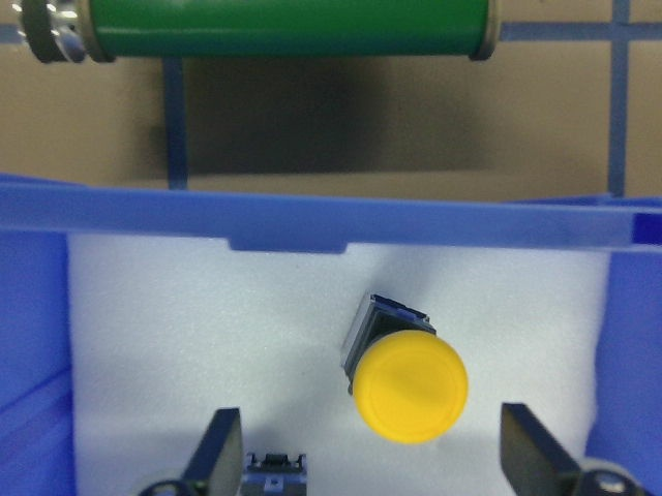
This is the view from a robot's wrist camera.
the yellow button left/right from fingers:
0.014 m right.
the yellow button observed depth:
0.160 m.
